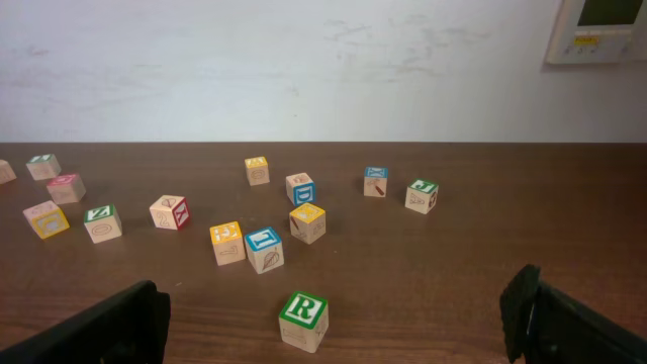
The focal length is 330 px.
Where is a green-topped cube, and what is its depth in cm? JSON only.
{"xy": [304, 313], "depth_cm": 25.5}
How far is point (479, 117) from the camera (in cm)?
58.7
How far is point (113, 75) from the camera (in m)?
0.59
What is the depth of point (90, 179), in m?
0.52
